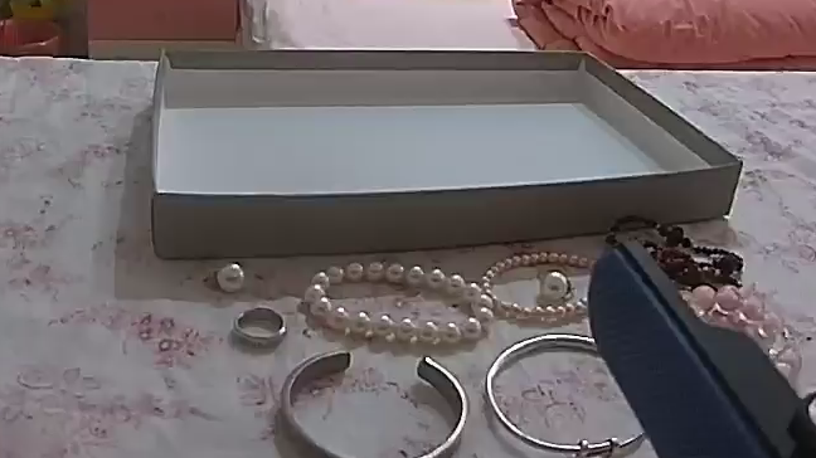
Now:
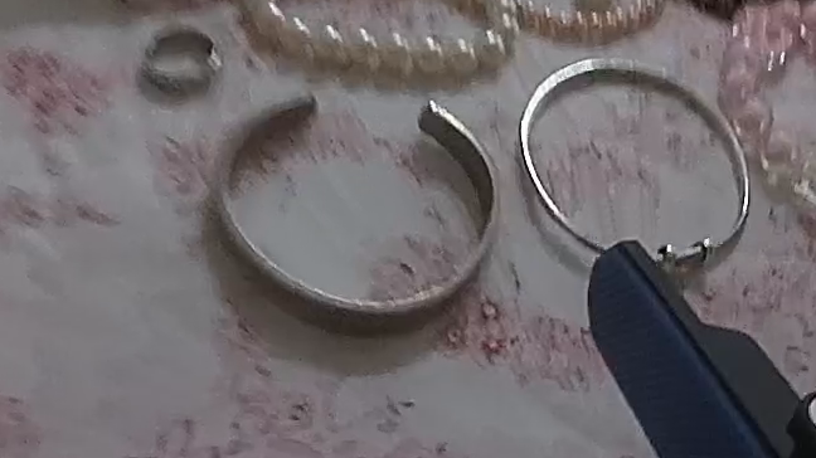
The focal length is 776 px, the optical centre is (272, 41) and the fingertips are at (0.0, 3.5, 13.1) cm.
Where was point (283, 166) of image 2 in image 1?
[325, 394]
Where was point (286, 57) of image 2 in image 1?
[331, 331]
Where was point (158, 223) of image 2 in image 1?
[242, 420]
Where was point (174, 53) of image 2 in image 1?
[255, 323]
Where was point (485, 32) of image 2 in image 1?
[469, 319]
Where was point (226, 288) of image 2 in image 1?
out of view
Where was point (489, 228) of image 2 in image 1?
[460, 430]
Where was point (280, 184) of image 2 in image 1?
[323, 404]
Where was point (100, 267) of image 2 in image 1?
[203, 442]
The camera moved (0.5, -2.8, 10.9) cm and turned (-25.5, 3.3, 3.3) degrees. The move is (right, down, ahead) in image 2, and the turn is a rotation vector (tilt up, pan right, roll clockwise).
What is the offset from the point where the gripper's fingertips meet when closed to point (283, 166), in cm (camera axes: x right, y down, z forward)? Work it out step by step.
Match in image 1: (325, 394)
Lens distortion: too large to triangulate
Depth by eye ~ 19.1 cm
Right of the camera = (x - centre x) * depth / focal length = (283 - 272) * 19.1 / 776 = 0.3 cm
Down from the camera = (y - centre y) * depth / focal length = (166 - 41) * 19.1 / 776 = 3.1 cm
From the fingertips = (right, down, depth) - fingertips = (0.3, 3.1, 19.1) - (0.0, 3.5, 13.1) = (0.3, -0.4, 6.0) cm
Would closing now pinch that exact spot? no
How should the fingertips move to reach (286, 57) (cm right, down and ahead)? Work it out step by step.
Match in image 1: (331, 331)
Lens distortion: too large to triangulate
Depth by eye ~ 22.0 cm
Right of the camera = (x - centre x) * depth / focal length = (286 - 272) * 22.0 / 776 = 0.4 cm
Down from the camera = (y - centre y) * depth / focal length = (57 - 41) * 22.0 / 776 = 0.5 cm
From the fingertips = (right, down, depth) - fingertips = (0.4, 0.5, 22.0) - (0.0, 3.5, 13.1) = (0.4, -3.0, 8.9) cm
Would closing now pinch that exact spot? no
